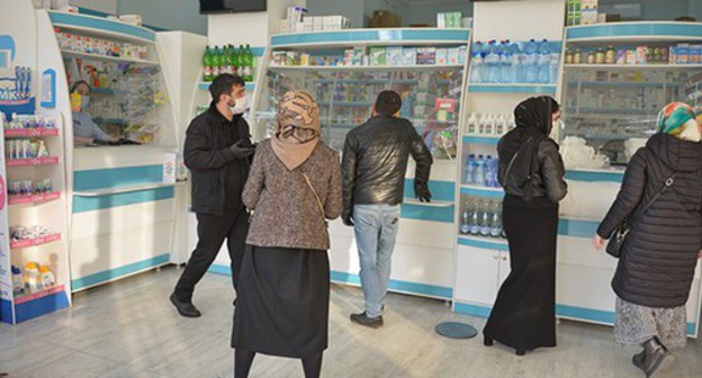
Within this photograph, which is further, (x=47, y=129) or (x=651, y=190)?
(x=47, y=129)

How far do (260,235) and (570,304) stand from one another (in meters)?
2.82

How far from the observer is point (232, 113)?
4195mm

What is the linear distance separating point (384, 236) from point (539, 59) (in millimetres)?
1849

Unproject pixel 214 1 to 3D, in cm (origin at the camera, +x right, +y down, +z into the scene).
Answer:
(-135, -185, 574)

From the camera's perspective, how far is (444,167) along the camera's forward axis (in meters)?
4.83

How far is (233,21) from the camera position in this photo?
5.76 metres

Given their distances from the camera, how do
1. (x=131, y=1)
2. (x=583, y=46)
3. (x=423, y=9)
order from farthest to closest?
(x=423, y=9) → (x=131, y=1) → (x=583, y=46)

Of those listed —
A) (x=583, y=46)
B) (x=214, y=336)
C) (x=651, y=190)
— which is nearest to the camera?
(x=651, y=190)

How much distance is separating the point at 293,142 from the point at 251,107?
290 cm

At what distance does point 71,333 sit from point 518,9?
4.09 m

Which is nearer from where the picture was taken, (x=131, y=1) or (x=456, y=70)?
(x=456, y=70)

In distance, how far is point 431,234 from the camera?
4.87 meters

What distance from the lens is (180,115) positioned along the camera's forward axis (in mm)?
5594

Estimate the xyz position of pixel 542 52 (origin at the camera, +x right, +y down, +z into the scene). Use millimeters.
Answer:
(1483, -1057, 4508)

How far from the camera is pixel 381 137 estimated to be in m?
4.04

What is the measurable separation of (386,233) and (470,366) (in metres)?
1.07

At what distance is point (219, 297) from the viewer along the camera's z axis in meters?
4.84

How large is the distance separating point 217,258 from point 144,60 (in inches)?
78.0

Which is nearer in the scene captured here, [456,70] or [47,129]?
[47,129]

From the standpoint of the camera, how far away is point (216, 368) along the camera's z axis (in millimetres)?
3512

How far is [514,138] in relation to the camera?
3.69 meters

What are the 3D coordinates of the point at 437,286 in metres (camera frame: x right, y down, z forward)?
(0.72, 0.82, 4.89)
